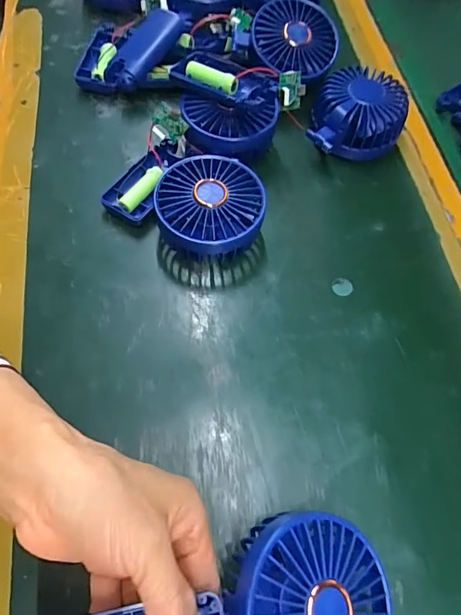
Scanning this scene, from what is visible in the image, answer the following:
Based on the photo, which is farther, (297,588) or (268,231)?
(268,231)

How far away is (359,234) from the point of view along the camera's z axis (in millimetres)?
377

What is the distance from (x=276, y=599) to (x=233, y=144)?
329 mm

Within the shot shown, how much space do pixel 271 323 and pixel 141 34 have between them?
0.336m

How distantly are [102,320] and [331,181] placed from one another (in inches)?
9.72

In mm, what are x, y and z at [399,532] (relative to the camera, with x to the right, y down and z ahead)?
(108, 144, 268)

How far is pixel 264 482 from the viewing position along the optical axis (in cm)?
27.8

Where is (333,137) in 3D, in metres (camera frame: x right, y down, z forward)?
(0.095, -0.157, 0.387)

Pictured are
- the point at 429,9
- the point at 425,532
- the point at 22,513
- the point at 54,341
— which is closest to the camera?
the point at 22,513

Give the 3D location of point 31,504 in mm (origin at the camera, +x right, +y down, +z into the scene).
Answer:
(-88, 87, 185)

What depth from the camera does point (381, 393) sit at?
1.009ft

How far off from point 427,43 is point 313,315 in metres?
0.647

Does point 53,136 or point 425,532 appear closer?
point 425,532

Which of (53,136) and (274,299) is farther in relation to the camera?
(53,136)

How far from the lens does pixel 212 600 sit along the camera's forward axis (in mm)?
201

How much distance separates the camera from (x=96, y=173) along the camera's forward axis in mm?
389

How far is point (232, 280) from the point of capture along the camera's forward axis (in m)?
0.363

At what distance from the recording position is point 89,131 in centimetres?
41.5

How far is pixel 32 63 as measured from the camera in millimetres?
445

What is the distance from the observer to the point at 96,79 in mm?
423

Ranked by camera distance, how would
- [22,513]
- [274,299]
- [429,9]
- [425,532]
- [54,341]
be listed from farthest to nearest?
[429,9]
[274,299]
[54,341]
[425,532]
[22,513]

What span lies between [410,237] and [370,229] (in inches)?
1.41

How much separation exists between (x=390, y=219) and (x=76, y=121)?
0.322 meters
